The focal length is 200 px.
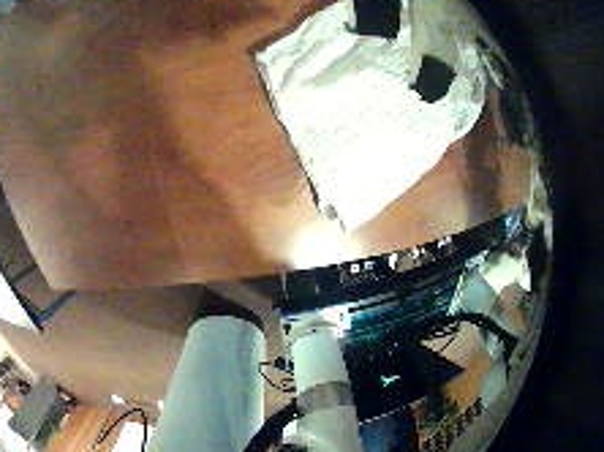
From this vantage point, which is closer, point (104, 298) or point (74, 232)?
point (74, 232)

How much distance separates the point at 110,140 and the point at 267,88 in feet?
0.63

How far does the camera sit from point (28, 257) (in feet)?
1.93

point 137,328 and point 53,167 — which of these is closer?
point 53,167

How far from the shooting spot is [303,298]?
40.6 cm

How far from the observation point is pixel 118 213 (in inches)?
7.33

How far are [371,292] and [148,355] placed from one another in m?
1.91

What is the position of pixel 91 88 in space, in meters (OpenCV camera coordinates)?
(-0.218, -0.181, 0.122)

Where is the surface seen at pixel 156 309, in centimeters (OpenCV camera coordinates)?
(-91.5, 58.6, 105.6)

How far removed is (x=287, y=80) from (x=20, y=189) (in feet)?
1.47

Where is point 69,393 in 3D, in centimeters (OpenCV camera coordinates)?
(-440.7, 403.0, 150.9)

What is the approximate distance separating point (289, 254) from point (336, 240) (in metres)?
0.06

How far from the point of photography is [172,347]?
1229 mm

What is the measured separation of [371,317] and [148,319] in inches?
56.97

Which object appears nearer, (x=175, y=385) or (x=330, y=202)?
(x=330, y=202)

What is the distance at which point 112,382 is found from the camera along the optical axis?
1370 millimetres

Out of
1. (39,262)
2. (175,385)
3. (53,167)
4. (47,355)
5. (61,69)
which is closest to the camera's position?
(61,69)

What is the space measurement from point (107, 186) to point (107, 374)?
291.1 cm

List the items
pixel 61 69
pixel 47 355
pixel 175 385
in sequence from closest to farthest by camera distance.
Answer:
pixel 61 69 < pixel 175 385 < pixel 47 355

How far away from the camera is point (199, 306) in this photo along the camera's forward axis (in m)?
1.11

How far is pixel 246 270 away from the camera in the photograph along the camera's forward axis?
260 mm

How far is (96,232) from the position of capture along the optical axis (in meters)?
0.18

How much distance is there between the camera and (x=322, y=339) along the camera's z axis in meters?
0.37
